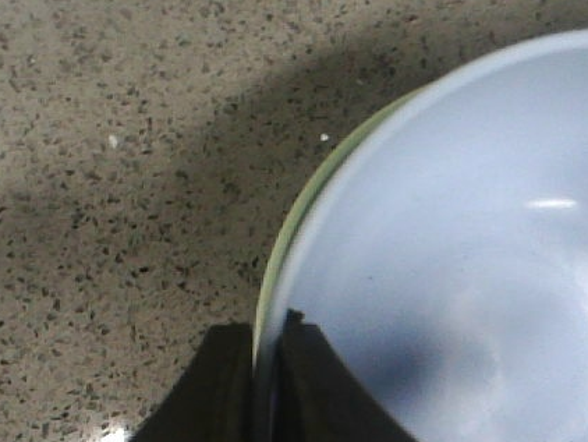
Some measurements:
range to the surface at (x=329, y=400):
0.091 metres.
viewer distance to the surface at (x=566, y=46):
0.121 metres.
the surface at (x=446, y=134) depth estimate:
0.141 metres.
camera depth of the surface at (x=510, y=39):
0.225 metres.
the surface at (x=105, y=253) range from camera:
0.201 metres.
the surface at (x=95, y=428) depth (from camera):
0.200 metres.
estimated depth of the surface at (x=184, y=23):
0.207 metres.
